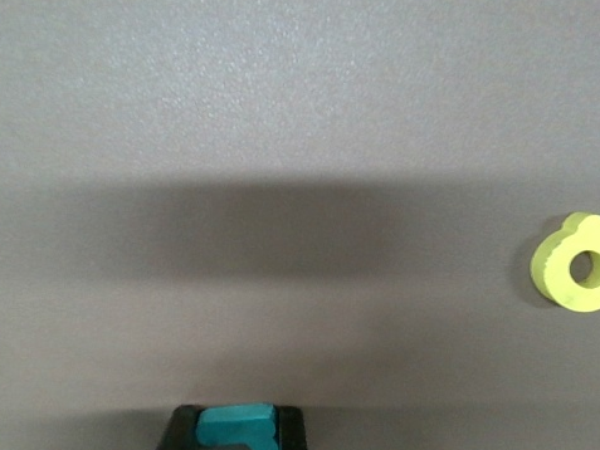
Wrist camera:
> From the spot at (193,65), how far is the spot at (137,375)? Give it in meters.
0.094m
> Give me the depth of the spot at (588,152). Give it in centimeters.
14.3cm
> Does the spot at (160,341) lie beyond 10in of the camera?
no
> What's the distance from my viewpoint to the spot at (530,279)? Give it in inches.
5.8in
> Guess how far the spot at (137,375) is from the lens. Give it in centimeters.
14.8cm
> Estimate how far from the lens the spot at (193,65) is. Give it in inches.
5.3in
